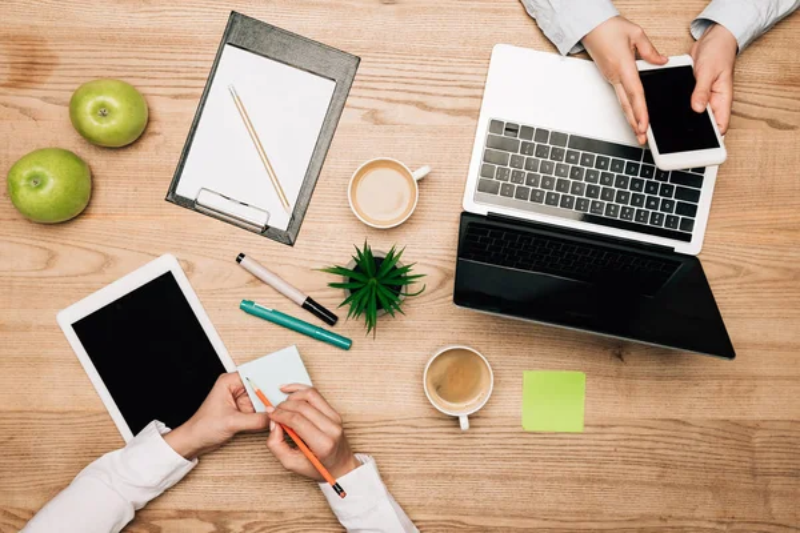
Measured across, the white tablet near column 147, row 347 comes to 170 mm.
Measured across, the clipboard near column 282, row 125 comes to 175 mm.
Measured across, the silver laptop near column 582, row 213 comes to 364 mm.
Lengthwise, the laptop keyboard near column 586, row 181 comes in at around 269 mm.
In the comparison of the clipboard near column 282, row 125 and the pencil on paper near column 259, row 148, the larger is the clipboard.
